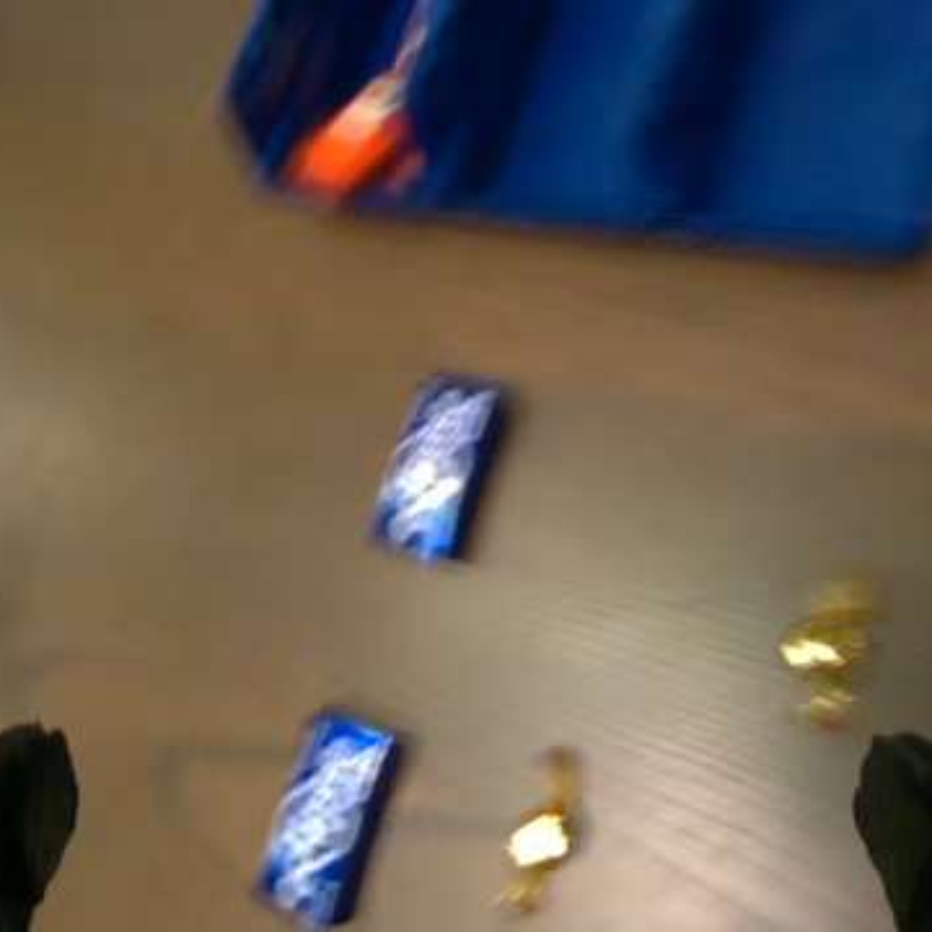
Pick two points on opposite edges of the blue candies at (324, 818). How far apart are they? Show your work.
True size ≈ 4.1 cm
Edge pixels: (279, 804), (376, 835)
Size in pixels = √((376 - 279)² + (835 - 804)²) = 102 px
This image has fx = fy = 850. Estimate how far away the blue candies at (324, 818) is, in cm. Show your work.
Distance = focal length · true size / size in pixels = 850 · 4.1 / 102 = 34.2 cm
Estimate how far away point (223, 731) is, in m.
0.390
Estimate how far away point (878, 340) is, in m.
0.324
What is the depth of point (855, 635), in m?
0.300
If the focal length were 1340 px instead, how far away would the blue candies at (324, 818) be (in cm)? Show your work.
Distance = focal length · true size / size in pixels = 1340 · 4.1 / 102 = 53.9 cm
